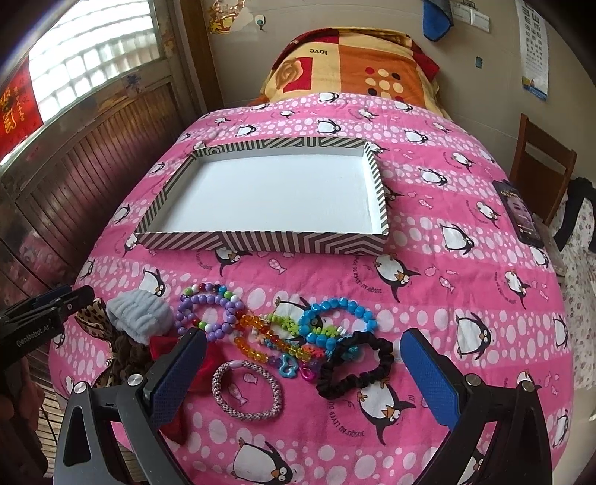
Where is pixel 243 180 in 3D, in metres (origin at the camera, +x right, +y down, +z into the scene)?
(-0.092, -0.138, 0.352)

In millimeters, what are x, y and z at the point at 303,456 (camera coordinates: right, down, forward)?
(3, 157, 140)

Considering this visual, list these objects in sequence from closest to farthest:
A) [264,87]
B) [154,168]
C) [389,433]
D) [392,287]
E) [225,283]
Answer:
[389,433] → [392,287] → [225,283] → [154,168] → [264,87]

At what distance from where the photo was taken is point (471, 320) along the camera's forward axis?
0.192m

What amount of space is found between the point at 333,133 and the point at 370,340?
421 millimetres

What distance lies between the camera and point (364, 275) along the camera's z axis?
23.5 centimetres

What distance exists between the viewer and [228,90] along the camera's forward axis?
0.724 m

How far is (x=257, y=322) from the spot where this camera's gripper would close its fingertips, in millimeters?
84

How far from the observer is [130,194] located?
1.242 ft

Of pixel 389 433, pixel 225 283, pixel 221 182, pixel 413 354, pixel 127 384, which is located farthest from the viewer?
pixel 221 182

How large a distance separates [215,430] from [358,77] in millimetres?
789

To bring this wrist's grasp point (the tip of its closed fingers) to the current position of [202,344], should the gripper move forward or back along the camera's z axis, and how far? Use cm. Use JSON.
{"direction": "back", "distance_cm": 2.7}

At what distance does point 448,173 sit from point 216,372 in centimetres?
46.1

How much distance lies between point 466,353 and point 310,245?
202 millimetres

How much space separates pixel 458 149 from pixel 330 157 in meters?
0.297

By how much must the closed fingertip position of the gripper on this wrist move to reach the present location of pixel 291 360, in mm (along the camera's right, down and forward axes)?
(-9, 49, 64)

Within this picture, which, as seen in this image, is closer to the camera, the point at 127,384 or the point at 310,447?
the point at 127,384

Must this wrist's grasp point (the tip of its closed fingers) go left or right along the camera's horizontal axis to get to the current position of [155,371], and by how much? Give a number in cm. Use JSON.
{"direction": "left", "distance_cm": 5.7}

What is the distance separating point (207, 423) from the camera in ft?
0.522

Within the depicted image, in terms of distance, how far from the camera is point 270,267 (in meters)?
0.251

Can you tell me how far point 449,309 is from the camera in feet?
0.664

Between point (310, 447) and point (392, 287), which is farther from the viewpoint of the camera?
point (392, 287)

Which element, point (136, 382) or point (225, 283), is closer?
point (136, 382)

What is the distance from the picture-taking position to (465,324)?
190 mm

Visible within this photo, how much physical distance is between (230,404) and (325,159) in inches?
14.78

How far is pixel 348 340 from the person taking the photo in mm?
175

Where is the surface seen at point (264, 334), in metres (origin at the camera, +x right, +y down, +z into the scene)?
(-0.031, 0.062, 0.196)
